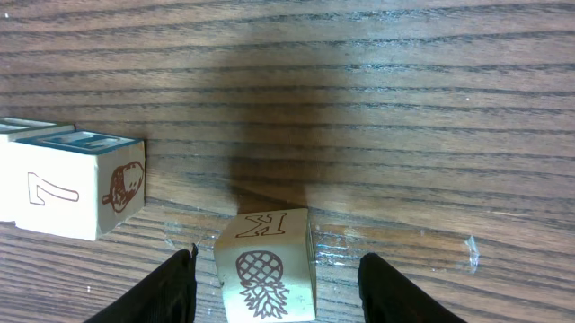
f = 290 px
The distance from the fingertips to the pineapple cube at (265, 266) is 0.7 centimeters.
